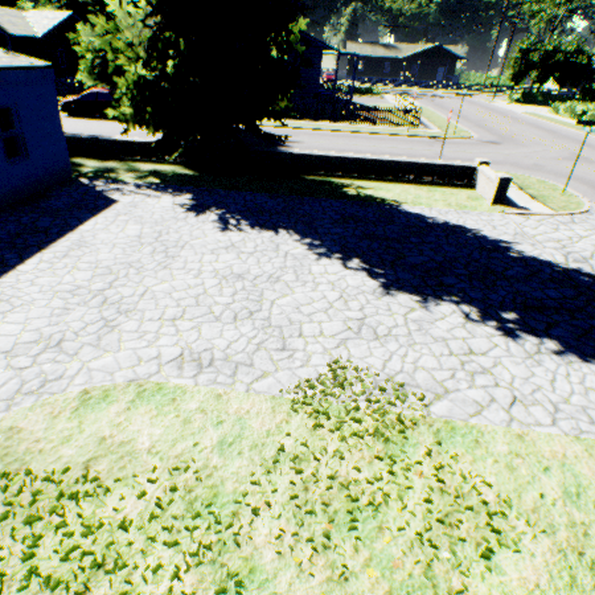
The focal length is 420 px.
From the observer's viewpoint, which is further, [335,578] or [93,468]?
[93,468]

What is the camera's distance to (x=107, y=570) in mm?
3603

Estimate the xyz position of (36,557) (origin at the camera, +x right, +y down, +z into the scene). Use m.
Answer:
(-2.44, 2.43, 3.67)

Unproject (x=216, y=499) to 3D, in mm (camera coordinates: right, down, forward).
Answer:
(-881, 2173, 4393)

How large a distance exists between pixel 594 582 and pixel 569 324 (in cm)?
532

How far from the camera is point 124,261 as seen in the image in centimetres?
927

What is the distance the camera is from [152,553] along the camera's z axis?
379cm

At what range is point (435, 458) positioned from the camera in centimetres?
519

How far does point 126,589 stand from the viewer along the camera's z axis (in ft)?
11.6

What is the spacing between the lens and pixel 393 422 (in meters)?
5.65

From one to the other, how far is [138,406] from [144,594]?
2399 millimetres

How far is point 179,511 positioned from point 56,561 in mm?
1174

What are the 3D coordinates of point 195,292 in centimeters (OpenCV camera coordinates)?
(-205, -8, 827)

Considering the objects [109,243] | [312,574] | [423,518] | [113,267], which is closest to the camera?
[312,574]

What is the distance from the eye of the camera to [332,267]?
32.1 feet

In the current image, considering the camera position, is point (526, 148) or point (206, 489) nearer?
point (206, 489)

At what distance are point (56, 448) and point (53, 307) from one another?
3.48 meters

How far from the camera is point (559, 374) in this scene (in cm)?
691

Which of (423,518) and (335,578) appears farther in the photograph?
(423,518)

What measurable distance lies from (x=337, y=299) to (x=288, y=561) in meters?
5.28

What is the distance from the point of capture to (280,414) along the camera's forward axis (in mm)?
5584

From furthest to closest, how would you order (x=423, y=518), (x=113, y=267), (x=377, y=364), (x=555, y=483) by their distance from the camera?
1. (x=113, y=267)
2. (x=377, y=364)
3. (x=555, y=483)
4. (x=423, y=518)

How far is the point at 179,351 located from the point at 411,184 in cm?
1330
